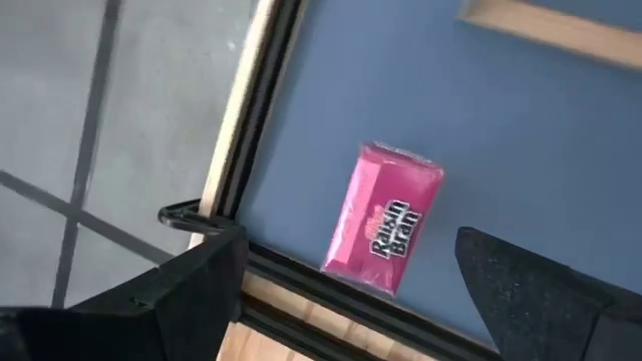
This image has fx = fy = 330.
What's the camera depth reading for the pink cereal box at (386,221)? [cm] 16.1 cm
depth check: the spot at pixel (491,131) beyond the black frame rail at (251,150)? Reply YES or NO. NO
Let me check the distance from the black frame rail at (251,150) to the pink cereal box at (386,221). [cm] 17.6 cm
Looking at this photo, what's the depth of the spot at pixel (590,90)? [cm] 23.4 cm
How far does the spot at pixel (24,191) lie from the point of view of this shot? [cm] 156.9 cm
